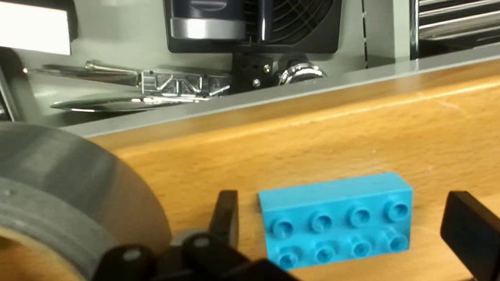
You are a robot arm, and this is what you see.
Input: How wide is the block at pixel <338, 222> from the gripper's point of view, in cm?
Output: 3.5 cm
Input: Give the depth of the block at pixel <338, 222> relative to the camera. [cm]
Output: 16.0 cm
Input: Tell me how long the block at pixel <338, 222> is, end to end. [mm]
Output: 63 mm
